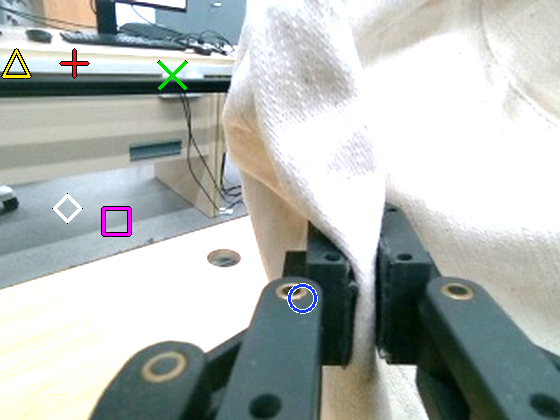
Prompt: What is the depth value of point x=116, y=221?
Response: 1.78 m.

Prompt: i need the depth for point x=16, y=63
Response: 1.10 m.

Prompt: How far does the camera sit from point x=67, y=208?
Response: 1.83 m.

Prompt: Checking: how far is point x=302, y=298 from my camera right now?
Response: 0.07 m.

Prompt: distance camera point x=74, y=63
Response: 1.19 m.

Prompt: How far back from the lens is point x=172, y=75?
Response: 1.43 m.

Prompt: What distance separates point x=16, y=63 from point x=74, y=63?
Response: 0.14 m.

